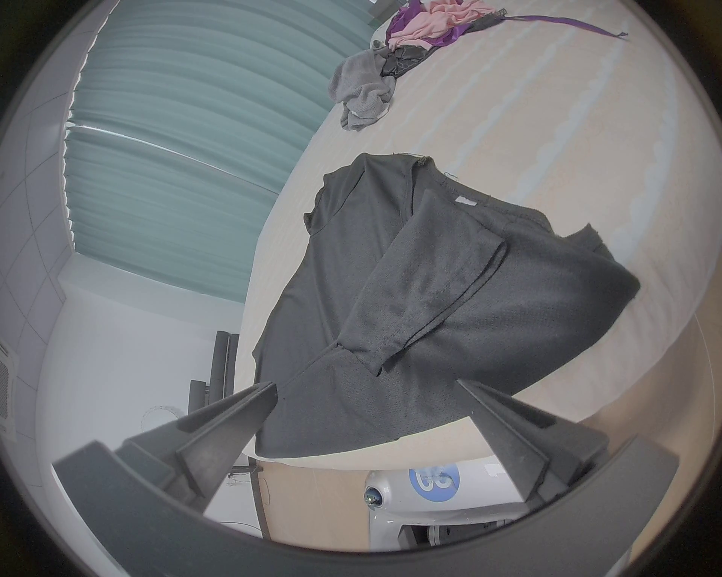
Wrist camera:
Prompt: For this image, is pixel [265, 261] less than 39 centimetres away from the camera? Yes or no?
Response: No

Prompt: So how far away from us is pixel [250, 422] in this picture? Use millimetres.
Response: About 64 millimetres

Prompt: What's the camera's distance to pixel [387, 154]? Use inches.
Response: About 10 inches

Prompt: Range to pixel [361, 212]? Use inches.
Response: About 10 inches

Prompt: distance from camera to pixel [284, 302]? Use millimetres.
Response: About 397 millimetres

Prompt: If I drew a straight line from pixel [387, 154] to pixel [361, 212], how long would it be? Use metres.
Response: About 0.10 metres

